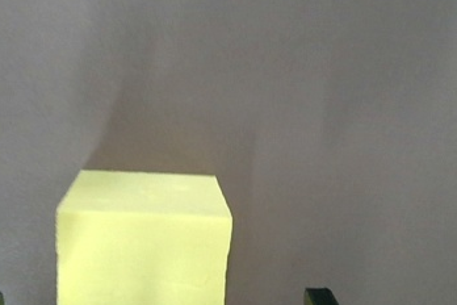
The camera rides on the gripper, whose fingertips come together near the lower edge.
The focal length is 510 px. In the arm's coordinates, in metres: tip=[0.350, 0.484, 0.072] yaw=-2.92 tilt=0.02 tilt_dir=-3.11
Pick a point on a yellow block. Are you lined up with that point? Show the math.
Yellow block: pixel (142, 272)
Spot straight below the gripper: (156, 279)
Offset right in the picture ~ -0.005 m
Offset up in the picture ~ 0.002 m
Picture right, in the arm's axes = (cos(yaw), sin(yaw)) = (cos(-2.92), sin(-2.92)) = (-0.976, -0.220)
Picture up, in the arm's axes = (-sin(yaw), cos(yaw)) = (0.220, -0.976)
Move = offset right * picture right + offset up * picture up = -0.005 * (-0.976, -0.220) + 0.002 * (0.220, -0.976) = (0.005, -0.001) m
New position = tip + move = (0.350, 0.484) + (0.005, -0.001) = (0.355, 0.483) m
Distance to move = sqrt(0.005**2 + (-0.001)**2) = 0.005 m
Lined up (within 0.02 m)? 0.005 < 0.02, so yes
